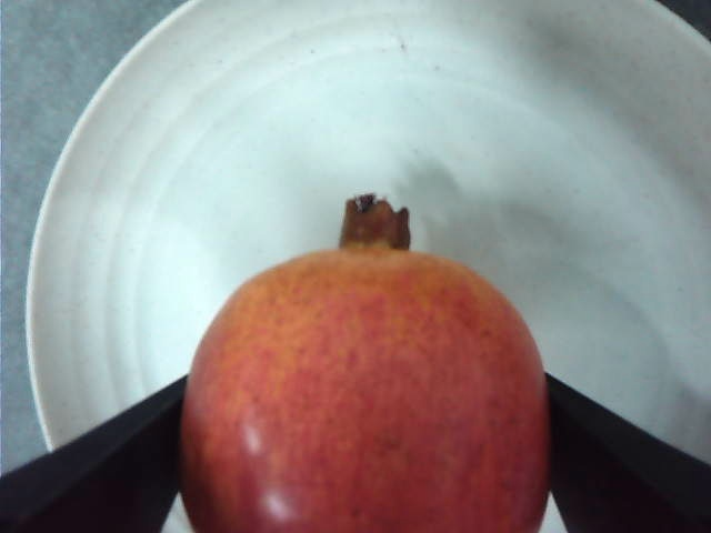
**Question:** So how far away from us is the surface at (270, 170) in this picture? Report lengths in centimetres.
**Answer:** 14.7

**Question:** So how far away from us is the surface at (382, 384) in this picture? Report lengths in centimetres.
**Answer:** 7.7

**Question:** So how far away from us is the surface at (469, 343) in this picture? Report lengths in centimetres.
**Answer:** 8.4

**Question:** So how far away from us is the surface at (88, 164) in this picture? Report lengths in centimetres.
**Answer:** 14.3

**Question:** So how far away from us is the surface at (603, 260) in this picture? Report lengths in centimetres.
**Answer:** 13.0

